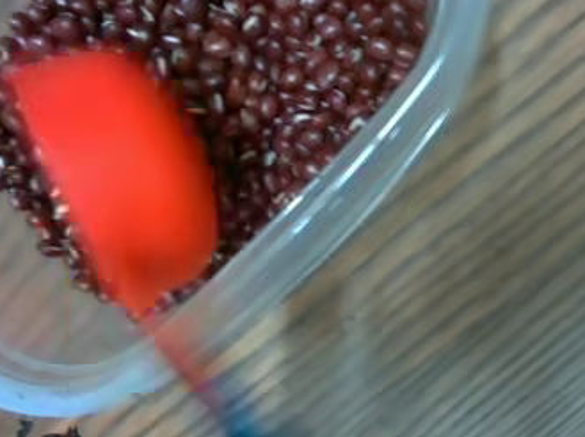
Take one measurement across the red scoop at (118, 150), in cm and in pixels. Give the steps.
True span ≈ 6.8 cm
Endpoints: (76, 52), (178, 286)
Span in pixels = √((178 - 76)² + (286 - 52)²) = 255 px
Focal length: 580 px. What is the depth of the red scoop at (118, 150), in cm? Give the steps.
Depth = focal length × true span / span in pixels = 580 × 6.8 / 255 = 15.5 cm
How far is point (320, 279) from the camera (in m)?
0.20
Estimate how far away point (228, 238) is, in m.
0.17
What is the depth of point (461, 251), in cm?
19.0
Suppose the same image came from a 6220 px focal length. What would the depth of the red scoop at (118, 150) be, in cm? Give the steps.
Depth = focal length × true span / span in pixels = 6220 × 6.8 / 255 = 165.9 cm
